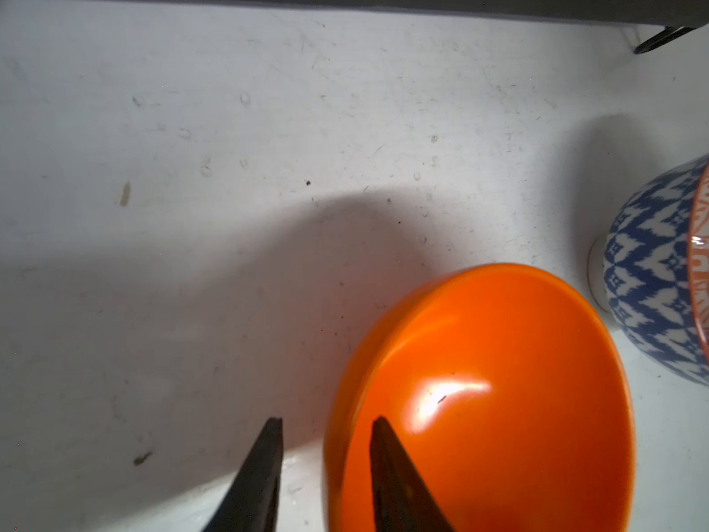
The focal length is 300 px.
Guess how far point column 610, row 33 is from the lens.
8.5 in or so.
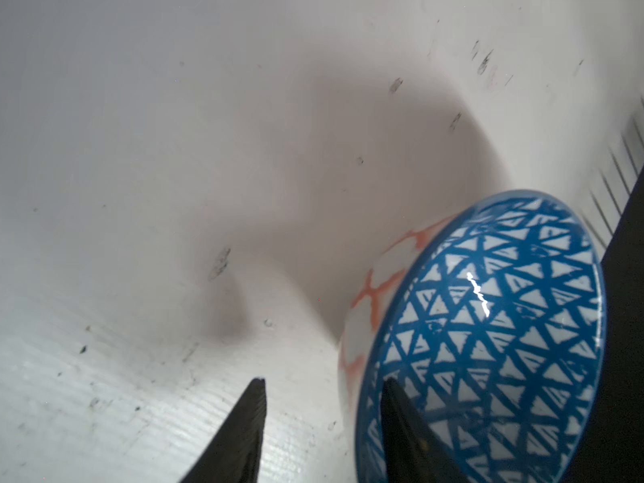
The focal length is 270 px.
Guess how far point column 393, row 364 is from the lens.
5.1 in or so.
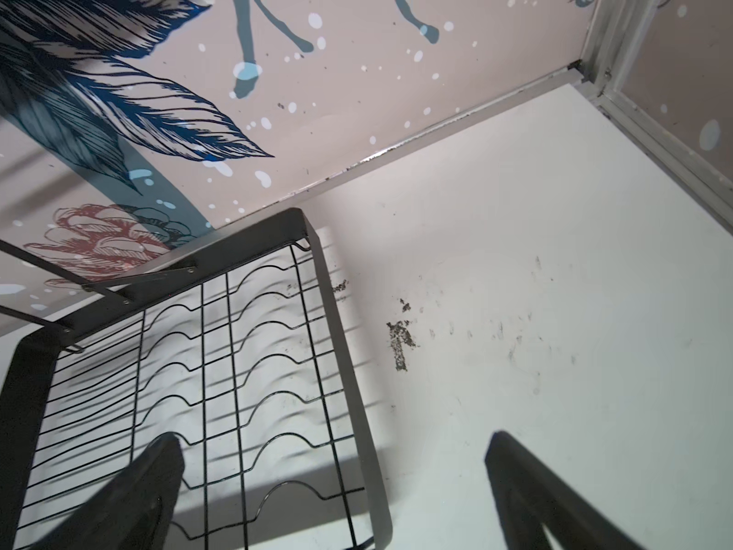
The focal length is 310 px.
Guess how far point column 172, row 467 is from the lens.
3.3 in or so.
